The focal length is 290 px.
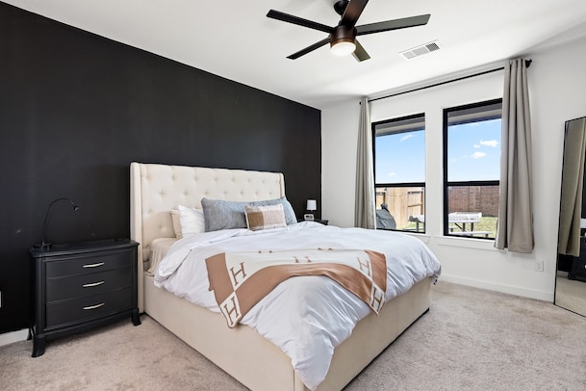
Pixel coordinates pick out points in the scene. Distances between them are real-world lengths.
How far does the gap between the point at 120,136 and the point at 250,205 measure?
1467 mm

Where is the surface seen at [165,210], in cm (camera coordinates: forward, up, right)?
(303, -15, -132)

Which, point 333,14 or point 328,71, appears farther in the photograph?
point 328,71

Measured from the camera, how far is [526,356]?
2059 mm

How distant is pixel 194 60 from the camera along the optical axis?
3.30 meters

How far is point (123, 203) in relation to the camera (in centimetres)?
289

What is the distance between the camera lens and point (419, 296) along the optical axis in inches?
102

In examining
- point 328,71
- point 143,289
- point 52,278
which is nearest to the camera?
point 52,278

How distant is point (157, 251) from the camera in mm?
2659

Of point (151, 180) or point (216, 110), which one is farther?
point (216, 110)

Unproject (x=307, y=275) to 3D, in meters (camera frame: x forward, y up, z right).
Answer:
(1.54, -0.42, 0.08)

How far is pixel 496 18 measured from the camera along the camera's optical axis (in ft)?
8.40

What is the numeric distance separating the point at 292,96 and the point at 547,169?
3.36 m

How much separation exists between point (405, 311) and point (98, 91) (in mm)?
3369

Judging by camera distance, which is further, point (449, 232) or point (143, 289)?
point (449, 232)

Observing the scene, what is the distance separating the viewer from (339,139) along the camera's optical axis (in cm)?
503

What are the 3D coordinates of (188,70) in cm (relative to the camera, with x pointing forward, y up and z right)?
(343, 146, -123)

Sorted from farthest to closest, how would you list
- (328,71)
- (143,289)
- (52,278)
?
(328,71), (143,289), (52,278)

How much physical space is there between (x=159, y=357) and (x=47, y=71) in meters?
2.51

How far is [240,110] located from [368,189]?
7.27 feet

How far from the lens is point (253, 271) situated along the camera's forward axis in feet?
5.56

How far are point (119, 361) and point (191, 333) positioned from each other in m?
0.48

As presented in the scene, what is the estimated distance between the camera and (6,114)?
228 cm
